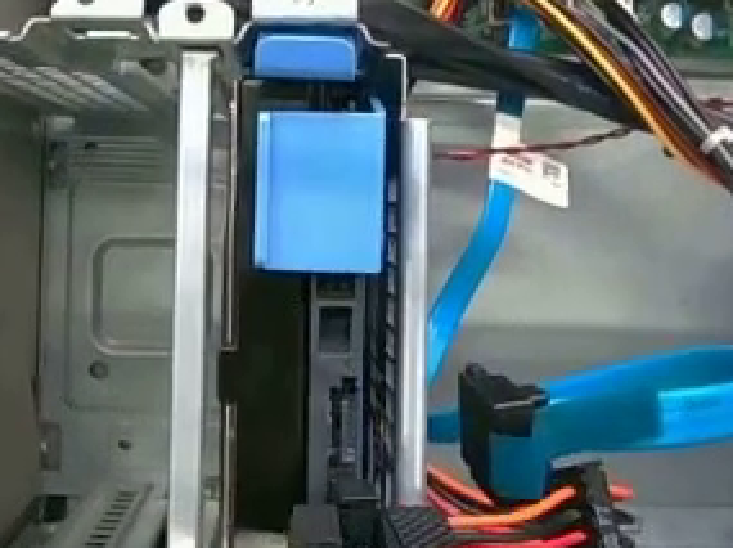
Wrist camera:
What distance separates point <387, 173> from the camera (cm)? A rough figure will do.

17 centimeters

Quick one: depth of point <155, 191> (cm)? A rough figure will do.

32 centimeters

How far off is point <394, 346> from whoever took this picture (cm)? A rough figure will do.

18 centimeters

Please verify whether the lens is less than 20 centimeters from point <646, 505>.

no

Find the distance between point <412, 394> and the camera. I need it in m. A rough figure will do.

0.18 meters

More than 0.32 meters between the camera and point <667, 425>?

no

